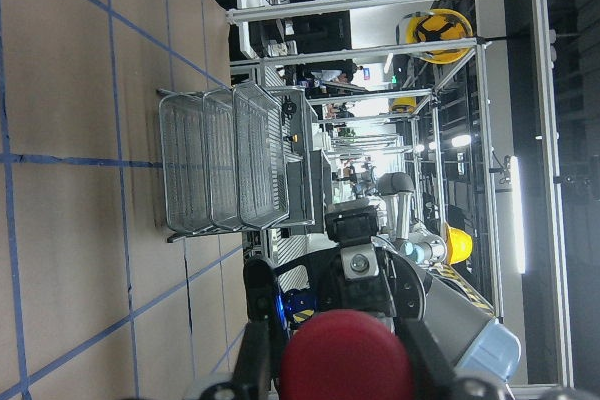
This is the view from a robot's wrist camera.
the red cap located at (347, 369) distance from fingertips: 22 millimeters
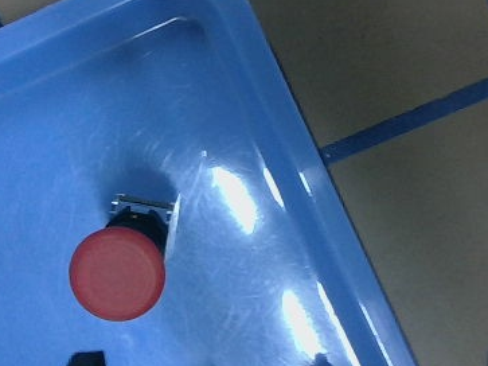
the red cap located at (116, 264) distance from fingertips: 97 millimeters
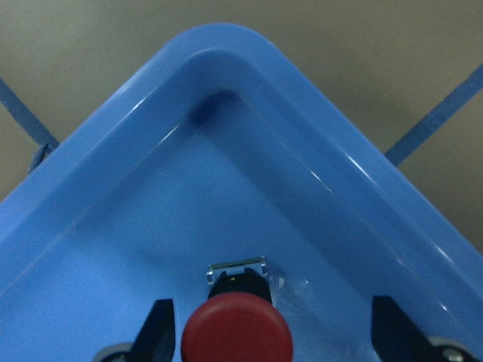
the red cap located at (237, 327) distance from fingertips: 47 millimeters
